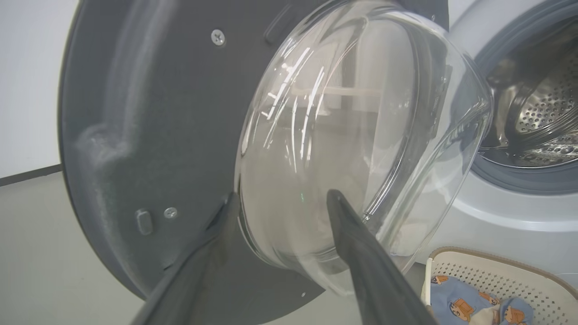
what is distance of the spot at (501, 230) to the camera 44.5 centimetres
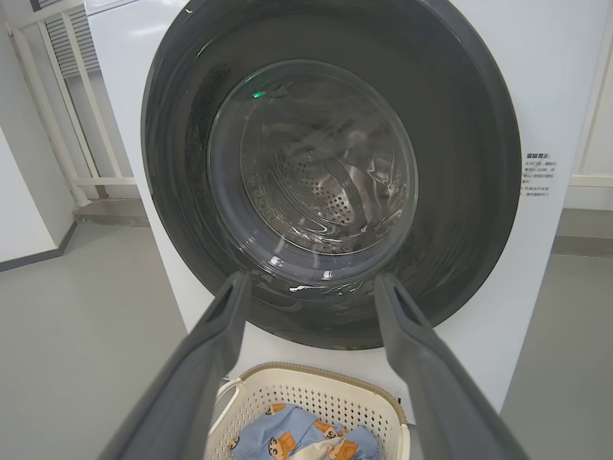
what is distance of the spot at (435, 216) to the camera 34.9 centimetres
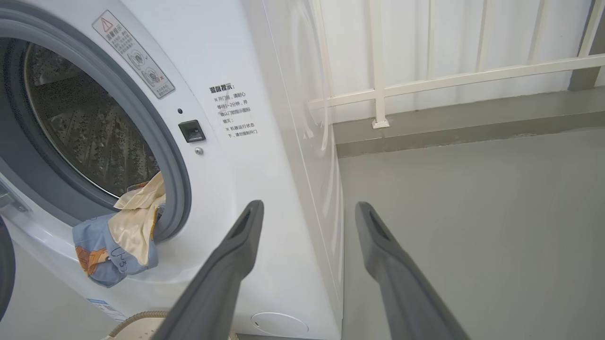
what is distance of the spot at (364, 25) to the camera 83.6 centimetres
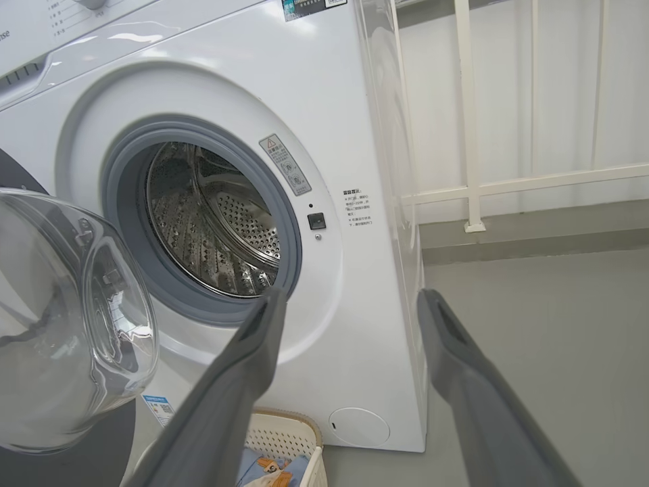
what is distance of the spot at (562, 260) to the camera 103.8 centimetres
